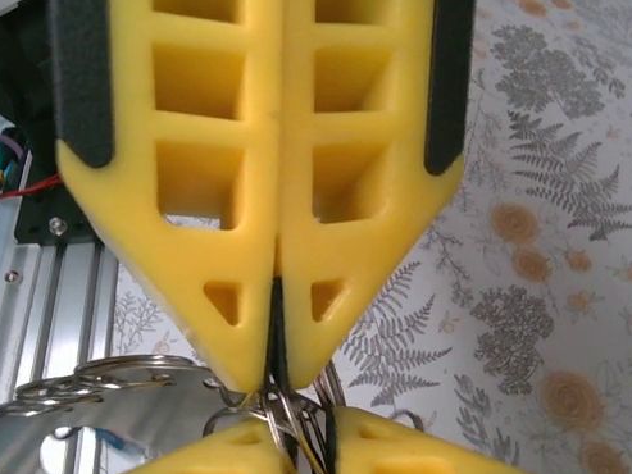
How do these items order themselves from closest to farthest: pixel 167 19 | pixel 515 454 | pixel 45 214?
1. pixel 167 19
2. pixel 515 454
3. pixel 45 214

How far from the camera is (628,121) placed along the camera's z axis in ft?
1.62

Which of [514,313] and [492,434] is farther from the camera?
[514,313]

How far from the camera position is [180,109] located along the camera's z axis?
0.221 feet

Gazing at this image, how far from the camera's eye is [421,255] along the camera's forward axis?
1.305ft

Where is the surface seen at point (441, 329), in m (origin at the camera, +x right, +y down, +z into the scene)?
(0.091, 0.067, 0.363)

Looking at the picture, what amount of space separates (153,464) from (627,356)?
1.247 ft

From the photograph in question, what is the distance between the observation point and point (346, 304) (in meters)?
0.07

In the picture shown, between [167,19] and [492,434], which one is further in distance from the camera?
[492,434]

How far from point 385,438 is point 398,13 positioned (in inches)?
2.38

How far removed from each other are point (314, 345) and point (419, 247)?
345 millimetres

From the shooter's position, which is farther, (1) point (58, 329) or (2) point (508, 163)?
(2) point (508, 163)

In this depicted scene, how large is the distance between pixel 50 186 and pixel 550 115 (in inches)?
18.29

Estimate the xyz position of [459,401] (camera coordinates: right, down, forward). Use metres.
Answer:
(0.096, 0.110, 0.334)

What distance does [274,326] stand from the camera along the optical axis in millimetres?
66

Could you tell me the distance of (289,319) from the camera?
2.58 inches

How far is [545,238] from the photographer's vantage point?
0.41 meters

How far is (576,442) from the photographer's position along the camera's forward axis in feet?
1.06

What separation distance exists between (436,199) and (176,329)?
0.32 meters

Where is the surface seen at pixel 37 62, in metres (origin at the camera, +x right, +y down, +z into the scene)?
(-0.187, -0.117, 0.330)

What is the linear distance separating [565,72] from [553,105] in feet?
0.20

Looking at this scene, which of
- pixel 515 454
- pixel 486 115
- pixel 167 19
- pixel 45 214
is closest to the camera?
pixel 167 19

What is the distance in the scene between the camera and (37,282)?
373 mm
